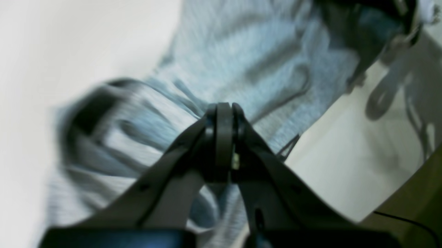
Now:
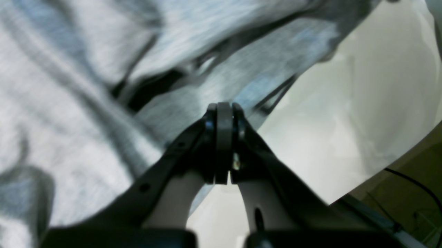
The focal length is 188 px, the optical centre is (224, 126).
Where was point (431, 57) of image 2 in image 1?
[401, 124]
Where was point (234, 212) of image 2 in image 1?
out of view
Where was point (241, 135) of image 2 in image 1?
on the gripper
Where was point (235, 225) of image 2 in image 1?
out of view
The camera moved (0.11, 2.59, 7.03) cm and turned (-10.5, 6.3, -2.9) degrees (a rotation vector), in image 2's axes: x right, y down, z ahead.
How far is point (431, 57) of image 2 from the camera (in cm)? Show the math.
In image 1: (401, 124)
Lens distortion: too large to triangulate
Estimated depth ≈ 15.4 cm
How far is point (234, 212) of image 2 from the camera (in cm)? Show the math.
In image 1: out of view, so can't triangulate
Estimated depth ≈ 16.7 cm
